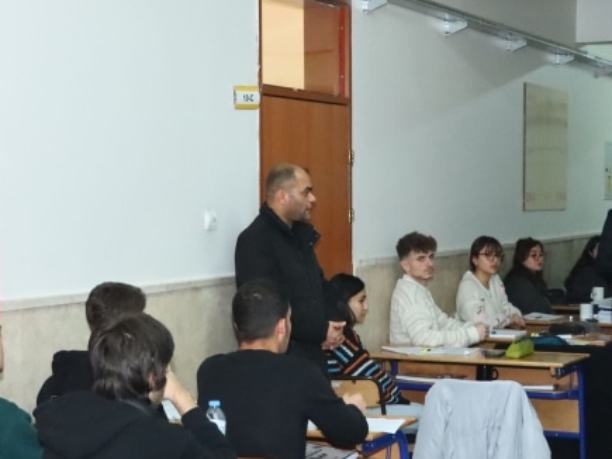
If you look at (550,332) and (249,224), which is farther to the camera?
(550,332)

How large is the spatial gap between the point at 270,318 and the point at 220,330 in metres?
1.72

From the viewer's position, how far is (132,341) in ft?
11.2

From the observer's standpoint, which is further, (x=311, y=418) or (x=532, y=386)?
(x=532, y=386)

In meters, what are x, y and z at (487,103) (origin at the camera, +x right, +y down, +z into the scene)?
(1.31, -0.91, 9.16)

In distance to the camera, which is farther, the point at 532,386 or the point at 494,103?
the point at 494,103

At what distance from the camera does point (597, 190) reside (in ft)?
39.5

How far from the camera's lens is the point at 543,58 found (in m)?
10.2

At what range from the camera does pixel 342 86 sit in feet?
23.3

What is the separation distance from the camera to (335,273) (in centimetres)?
703

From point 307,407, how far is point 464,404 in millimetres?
1011

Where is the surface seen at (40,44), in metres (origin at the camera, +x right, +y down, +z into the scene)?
(-1.00, -0.70, 4.96)

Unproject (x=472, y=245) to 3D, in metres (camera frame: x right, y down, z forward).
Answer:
(1.11, 0.11, 8.46)

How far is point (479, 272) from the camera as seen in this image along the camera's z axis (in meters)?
7.90

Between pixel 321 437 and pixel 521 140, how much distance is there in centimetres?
524

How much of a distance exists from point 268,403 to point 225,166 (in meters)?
2.04

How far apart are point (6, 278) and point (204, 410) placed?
1.02 meters

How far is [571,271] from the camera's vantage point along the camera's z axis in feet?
32.9

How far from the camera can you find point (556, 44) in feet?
32.1

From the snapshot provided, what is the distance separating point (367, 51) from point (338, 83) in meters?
0.42

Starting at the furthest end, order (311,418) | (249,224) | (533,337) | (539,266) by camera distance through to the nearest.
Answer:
(539,266)
(533,337)
(249,224)
(311,418)

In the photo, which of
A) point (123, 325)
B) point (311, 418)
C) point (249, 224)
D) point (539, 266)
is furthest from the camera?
point (539, 266)

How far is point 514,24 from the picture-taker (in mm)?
9324
